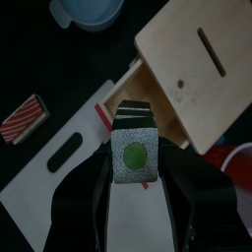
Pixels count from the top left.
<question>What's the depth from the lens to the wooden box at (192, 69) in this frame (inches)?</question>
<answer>8.5 inches</answer>
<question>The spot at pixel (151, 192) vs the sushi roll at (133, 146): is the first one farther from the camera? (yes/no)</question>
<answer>yes</answer>
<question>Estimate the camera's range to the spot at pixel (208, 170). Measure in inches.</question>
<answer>3.2 inches</answer>
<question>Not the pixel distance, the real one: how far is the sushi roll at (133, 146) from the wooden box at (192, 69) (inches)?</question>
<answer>5.9 inches</answer>
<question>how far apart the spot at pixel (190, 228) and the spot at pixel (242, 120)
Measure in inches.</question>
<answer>13.3 inches</answer>
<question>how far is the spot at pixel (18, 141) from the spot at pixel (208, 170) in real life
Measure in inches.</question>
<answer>12.7 inches</answer>
